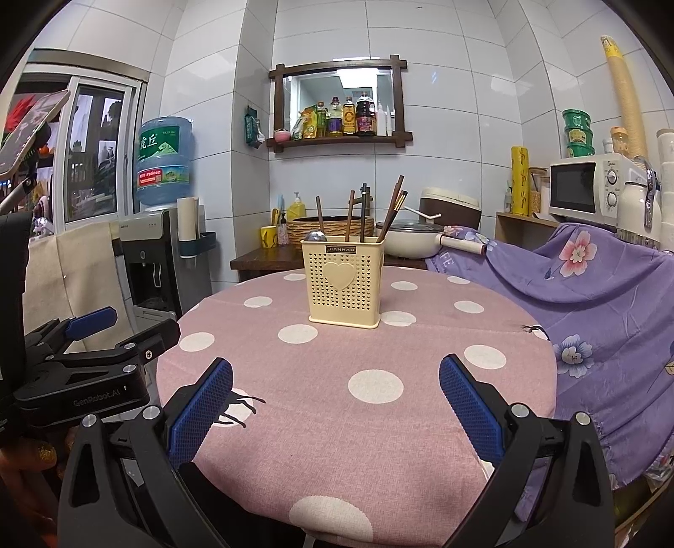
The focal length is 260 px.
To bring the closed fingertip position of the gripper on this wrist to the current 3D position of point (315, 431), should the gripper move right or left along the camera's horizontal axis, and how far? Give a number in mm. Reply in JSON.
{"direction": "left", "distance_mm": 24}

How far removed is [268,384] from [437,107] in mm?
1481

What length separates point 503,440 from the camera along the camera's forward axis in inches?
2.23

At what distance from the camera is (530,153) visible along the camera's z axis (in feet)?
3.263

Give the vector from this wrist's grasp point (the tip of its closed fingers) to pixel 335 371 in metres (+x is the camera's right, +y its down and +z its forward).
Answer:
(-0.003, 0.085, 0.216)

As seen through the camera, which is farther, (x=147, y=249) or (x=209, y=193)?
(x=209, y=193)

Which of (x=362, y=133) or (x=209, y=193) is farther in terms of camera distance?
(x=362, y=133)

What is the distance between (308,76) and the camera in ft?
3.728

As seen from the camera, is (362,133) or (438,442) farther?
(362,133)

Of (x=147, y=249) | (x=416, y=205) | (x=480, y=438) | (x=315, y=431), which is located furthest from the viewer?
(x=416, y=205)

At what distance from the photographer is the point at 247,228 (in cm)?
116.8

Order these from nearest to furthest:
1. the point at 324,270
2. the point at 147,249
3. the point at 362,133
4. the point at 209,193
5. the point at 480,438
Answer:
the point at 480,438
the point at 324,270
the point at 147,249
the point at 209,193
the point at 362,133

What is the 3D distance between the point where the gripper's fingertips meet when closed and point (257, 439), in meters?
0.180

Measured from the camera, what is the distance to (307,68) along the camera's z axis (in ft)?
3.508

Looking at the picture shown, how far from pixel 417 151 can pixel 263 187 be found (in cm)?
85.2

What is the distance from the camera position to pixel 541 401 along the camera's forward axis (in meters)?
0.230

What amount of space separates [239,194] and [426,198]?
0.854 metres

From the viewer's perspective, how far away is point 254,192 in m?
1.204

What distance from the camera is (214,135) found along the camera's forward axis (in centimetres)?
92.7

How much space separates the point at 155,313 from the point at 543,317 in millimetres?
1436

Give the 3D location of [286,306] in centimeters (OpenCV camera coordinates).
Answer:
(-11.3, 5.0, 56.9)

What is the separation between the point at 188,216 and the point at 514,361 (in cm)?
105.5

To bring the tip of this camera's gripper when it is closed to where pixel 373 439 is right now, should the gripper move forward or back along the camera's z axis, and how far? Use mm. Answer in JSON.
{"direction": "forward", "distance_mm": 99}

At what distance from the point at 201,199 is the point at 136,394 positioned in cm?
117.4

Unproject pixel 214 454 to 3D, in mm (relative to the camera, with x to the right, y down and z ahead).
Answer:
(-124, 172, 198)

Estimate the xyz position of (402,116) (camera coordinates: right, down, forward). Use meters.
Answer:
(0.345, -0.877, 1.115)

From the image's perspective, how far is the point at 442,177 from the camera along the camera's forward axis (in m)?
1.217
